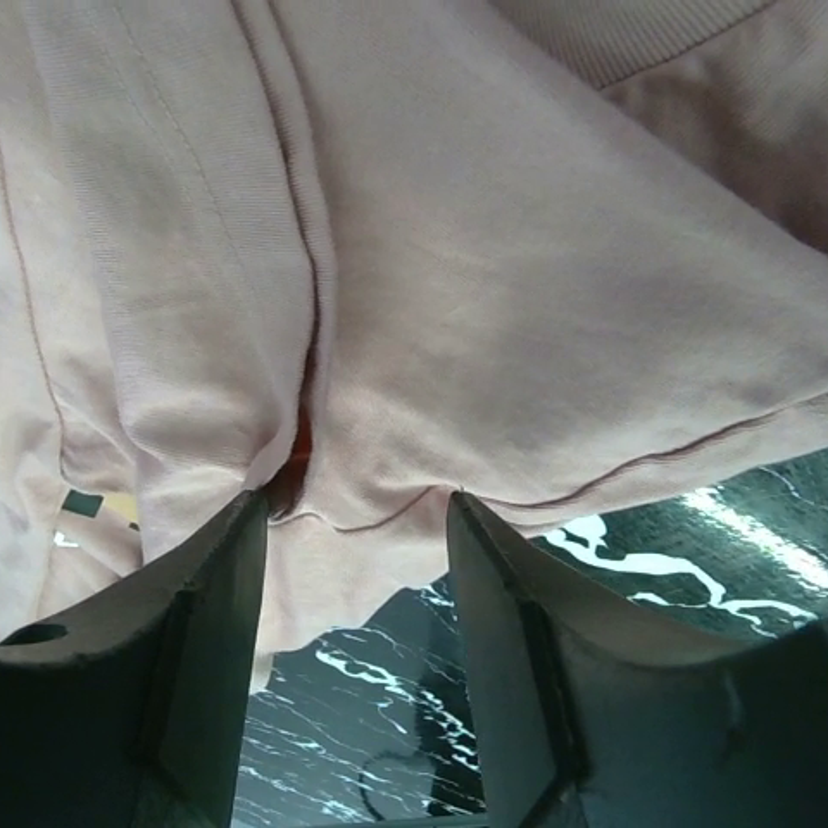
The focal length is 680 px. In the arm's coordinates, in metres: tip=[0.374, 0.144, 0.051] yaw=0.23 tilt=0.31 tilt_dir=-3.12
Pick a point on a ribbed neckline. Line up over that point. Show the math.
Ribbed neckline: pixel (608, 42)
Where the gripper would land: (386, 433)
Gap right in the image ≈ 0.030 m
Gap up in the image ≈ 0.086 m
Image right, in the arm's axes = (cos(yaw), sin(yaw)) = (cos(0.23), sin(0.23)) = (0.974, 0.228)
Image up, in the arm's axes = (-sin(yaw), cos(yaw)) = (-0.228, 0.974)
Move = gap right * image right + gap up * image up = 0.030 * (0.974, 0.228) + 0.086 * (-0.228, 0.974) = (0.010, 0.091) m
Target = tip + move = (0.374, 0.144) + (0.010, 0.091) = (0.384, 0.235) m
Length of the move = sqrt(0.010^2 + 0.091^2) = 0.092 m
Already lined up (within 0.02 m)? 0.092 >= 0.02, so no
